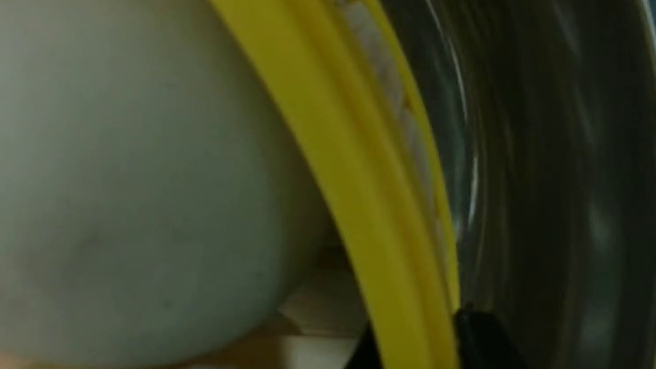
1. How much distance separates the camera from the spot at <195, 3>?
roughly 4.0 in
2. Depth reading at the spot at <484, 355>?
roughly 3.9 in
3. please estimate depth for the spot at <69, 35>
roughly 4.1 in
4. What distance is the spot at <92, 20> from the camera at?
roughly 4.1 in
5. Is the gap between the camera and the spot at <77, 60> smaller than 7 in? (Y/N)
Y
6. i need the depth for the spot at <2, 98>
roughly 4.2 in
